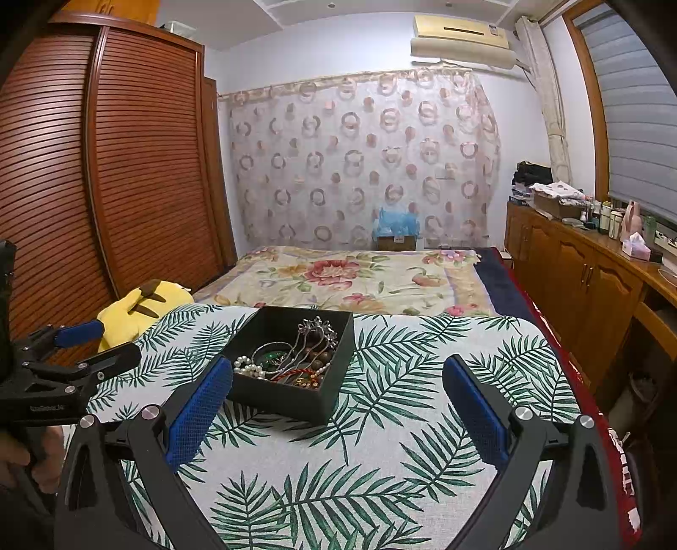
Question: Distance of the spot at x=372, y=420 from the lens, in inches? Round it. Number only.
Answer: 9

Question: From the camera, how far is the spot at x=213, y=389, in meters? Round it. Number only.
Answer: 0.09

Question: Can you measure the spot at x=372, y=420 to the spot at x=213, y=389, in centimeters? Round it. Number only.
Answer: 19

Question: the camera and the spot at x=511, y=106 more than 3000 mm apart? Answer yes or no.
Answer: no

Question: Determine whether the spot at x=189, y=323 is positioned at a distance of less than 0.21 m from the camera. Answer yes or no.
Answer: no

